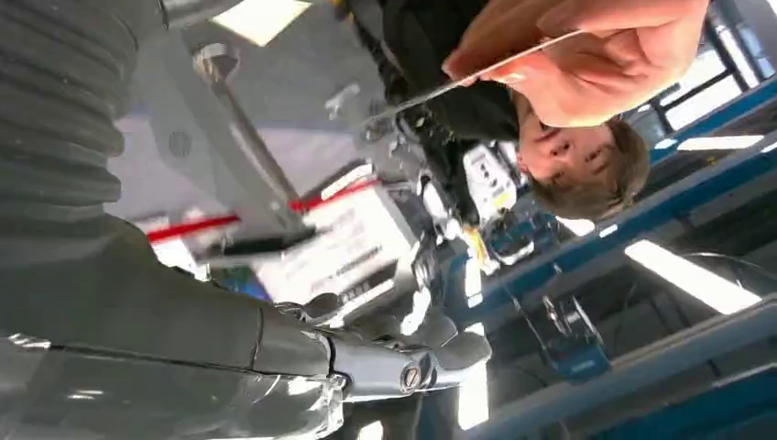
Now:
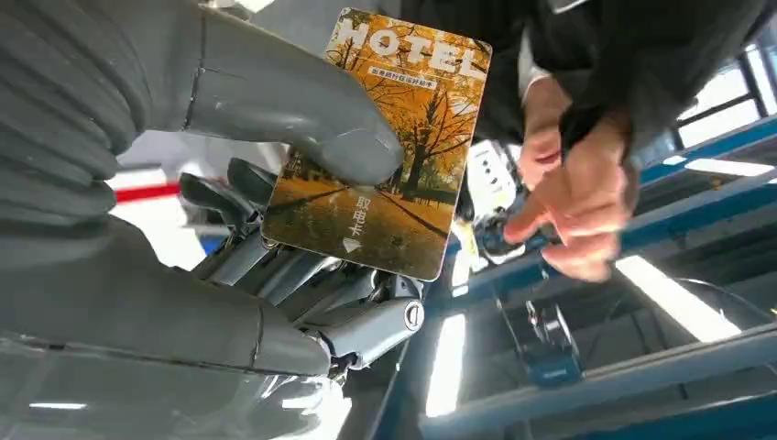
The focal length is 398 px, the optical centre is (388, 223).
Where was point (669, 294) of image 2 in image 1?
[682, 273]
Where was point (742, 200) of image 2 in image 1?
[739, 172]
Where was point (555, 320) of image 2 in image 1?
[575, 311]
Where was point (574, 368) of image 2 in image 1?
[601, 358]
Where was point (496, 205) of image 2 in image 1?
[499, 207]
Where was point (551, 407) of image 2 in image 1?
[584, 401]
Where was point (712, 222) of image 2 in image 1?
[713, 197]
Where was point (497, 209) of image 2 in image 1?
[501, 210]
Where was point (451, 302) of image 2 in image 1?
[467, 312]
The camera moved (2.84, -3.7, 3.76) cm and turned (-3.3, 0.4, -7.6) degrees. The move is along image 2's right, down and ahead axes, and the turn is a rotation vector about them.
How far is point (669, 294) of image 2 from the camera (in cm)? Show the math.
Match in image 1: (682, 273)
Lens distortion: small
Without the rotation = (682, 273) rotated by (3.3, -0.4, 7.6) degrees = (668, 287)
Disparity in y = 287 - 294 = -7 px, too small to triangulate
Estimated depth ≈ 255.2 cm
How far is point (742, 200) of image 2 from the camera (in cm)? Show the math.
Match in image 1: (739, 172)
Lens distortion: small
Without the rotation = (739, 172) rotated by (3.3, -0.4, 7.6) degrees = (741, 196)
Disparity in y = 196 - 200 = -4 px, too small to triangulate
Estimated depth ≈ 342.4 cm
